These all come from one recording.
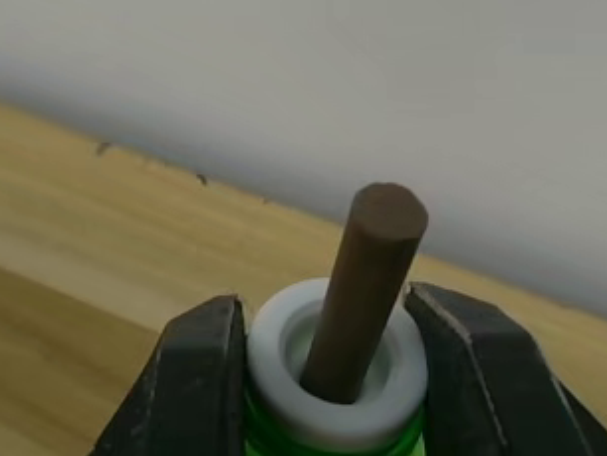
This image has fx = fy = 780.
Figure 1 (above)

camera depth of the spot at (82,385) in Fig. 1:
20.9 centimetres.
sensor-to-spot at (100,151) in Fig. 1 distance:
26.0 centimetres.
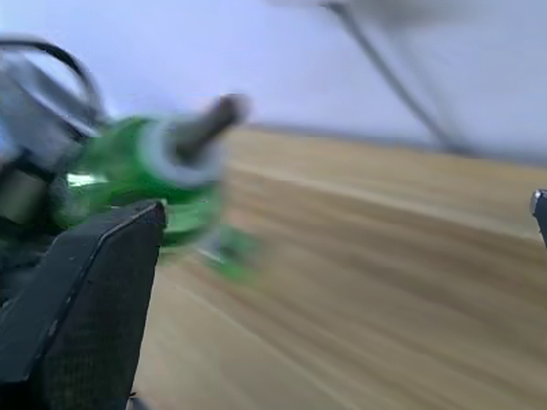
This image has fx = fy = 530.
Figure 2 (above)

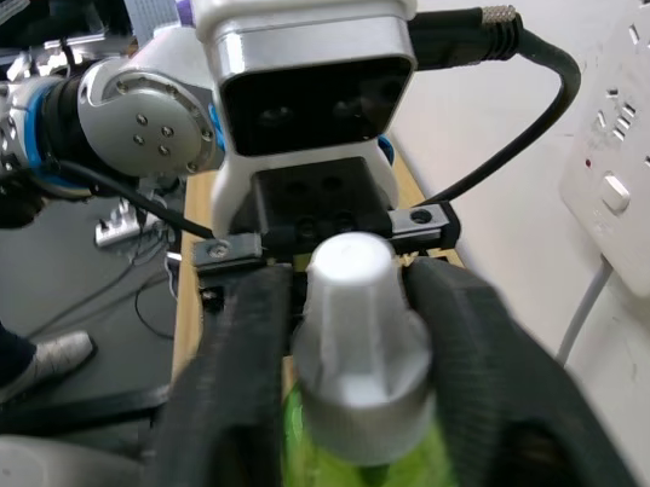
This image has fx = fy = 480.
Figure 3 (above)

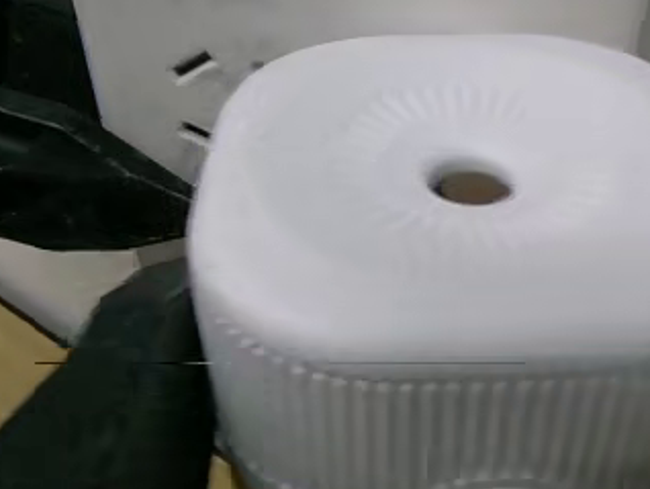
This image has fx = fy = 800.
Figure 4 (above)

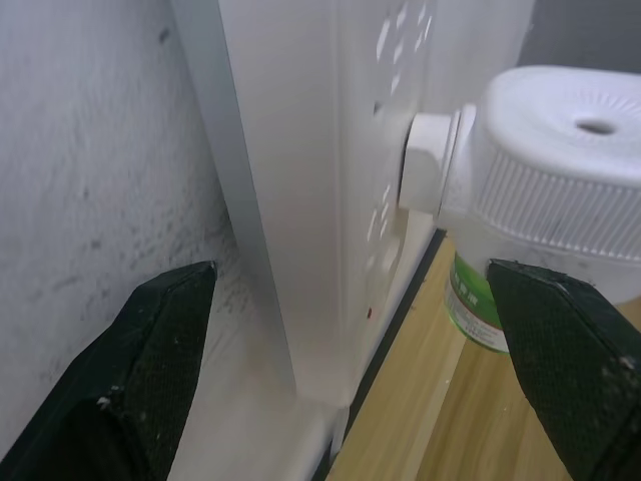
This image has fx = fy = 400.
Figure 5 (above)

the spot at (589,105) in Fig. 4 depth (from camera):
8.8 centimetres.
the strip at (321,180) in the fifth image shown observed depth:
7.5 centimetres.
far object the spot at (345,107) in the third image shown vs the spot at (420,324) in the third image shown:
The spot at (345,107) in the third image shown.
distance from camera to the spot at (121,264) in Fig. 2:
8.3 centimetres.
